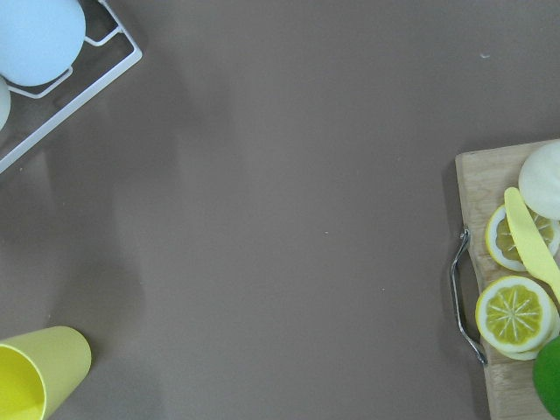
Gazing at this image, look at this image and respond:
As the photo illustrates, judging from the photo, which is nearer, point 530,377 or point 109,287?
point 530,377

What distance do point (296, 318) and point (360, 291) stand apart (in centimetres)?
6.1

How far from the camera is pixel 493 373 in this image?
33.1cm

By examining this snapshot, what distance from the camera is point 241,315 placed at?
0.36 m

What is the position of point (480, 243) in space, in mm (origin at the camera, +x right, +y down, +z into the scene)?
(163, 25, 331)

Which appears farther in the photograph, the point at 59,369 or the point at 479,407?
the point at 479,407

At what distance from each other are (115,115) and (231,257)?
167mm

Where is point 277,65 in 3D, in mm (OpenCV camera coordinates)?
(-2, -130, 359)

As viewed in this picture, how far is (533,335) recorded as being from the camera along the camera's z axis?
12.34 inches

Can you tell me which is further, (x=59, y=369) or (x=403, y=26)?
(x=403, y=26)

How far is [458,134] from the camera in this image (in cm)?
34.8

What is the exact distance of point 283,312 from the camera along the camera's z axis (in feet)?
1.18

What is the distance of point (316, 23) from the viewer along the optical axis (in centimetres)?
35.6

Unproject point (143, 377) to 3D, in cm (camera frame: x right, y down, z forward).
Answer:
(-12.4, 14.9, 36.8)

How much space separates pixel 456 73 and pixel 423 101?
0.04m

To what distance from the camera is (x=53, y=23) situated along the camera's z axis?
0.27 metres

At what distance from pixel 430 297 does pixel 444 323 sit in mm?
25

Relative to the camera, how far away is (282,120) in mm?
359

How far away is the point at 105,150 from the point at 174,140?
65 mm

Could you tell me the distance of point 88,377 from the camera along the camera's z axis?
0.37 metres

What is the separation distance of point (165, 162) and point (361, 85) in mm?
186
